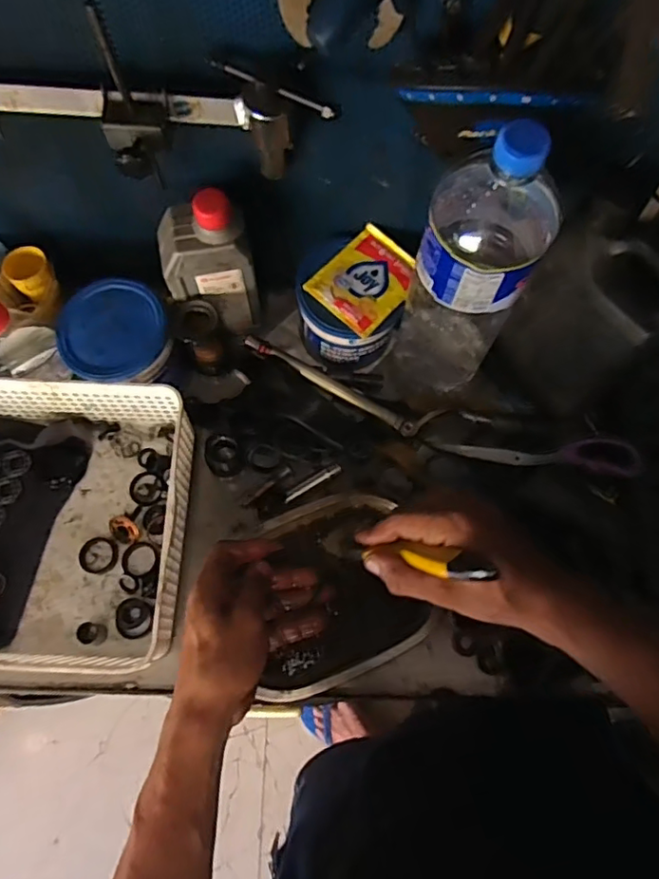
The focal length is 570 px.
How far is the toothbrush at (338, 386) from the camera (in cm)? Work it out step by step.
Edges: (245, 339), (415, 433)
True span parallel to the image plane ≈ 20.1 cm
Span in pixels = √((415 − 245)² + (433 − 339)²) = 194 px
Distance = focal length × true span ÷ span in pixels = 570 × 20.1 ÷ 194 = 59.1 cm
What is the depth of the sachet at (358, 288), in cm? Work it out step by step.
Edges: (331, 314), (401, 248)
True span parallel to the image plane ≈ 9.2 cm
Span in pixels = √((401 − 331)² + (314 − 248)²) = 96 px
Distance = focal length × true span ÷ span in pixels = 570 × 9.2 ÷ 96 = 54.6 cm
